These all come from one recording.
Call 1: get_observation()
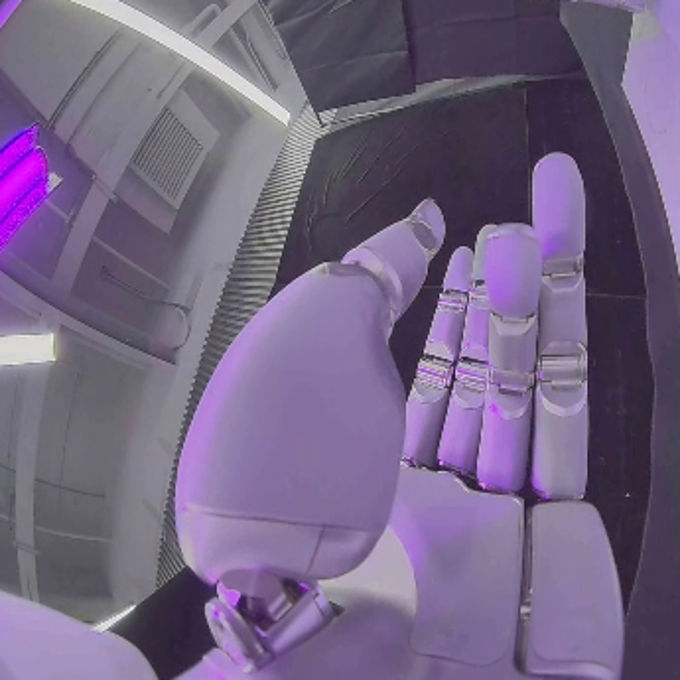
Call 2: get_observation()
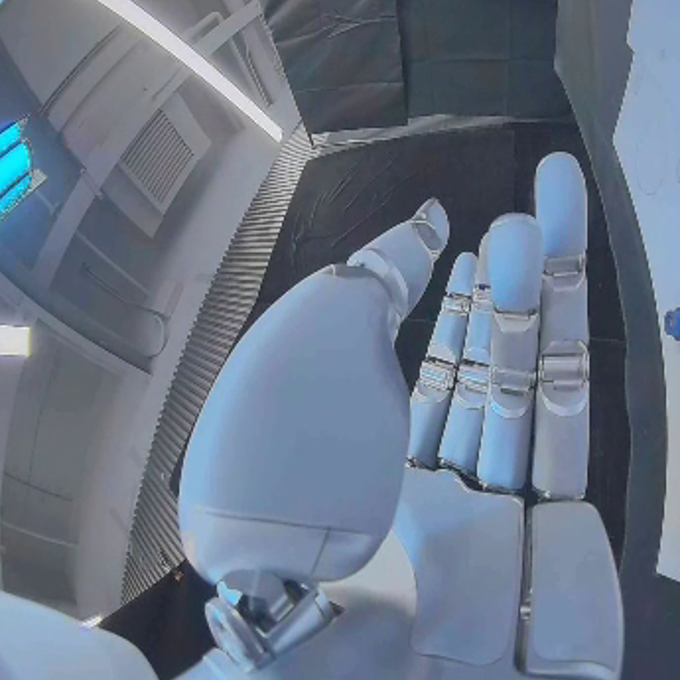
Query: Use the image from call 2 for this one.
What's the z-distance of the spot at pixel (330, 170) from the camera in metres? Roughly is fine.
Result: 1.25 m.
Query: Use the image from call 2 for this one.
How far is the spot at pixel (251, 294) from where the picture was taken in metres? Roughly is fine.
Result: 1.15 m or so.
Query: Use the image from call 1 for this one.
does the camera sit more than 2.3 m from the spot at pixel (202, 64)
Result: no
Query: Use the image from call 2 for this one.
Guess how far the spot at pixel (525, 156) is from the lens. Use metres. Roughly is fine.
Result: I'd say 0.75 m.
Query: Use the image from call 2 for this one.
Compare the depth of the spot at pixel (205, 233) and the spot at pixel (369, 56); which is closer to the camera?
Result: I'd say the spot at pixel (369, 56).
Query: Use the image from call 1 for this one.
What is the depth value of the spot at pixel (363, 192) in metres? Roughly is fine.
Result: Its depth is about 1.01 m.
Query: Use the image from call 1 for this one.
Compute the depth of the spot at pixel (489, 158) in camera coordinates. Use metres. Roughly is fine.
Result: Close to 0.73 m.
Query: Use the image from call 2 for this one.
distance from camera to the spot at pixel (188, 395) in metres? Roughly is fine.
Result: 1.12 m or so.
